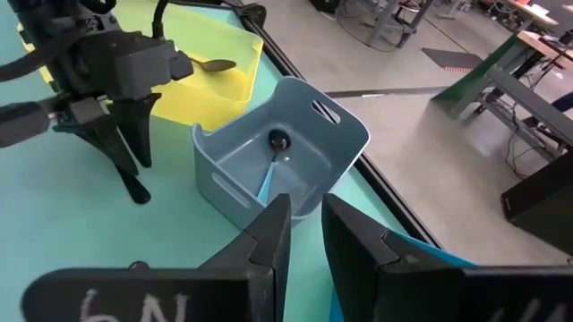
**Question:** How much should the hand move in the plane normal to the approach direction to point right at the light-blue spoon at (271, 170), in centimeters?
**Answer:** left by 2.9 centimeters and down by 9.0 centimeters

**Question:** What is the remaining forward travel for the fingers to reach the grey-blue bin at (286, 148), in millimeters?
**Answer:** about 293 millimeters

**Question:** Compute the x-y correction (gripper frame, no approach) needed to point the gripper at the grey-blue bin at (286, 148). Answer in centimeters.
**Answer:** left by 0.9 centimeters and down by 7.4 centimeters

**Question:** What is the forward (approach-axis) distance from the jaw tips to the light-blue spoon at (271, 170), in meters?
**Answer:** about 0.250 meters

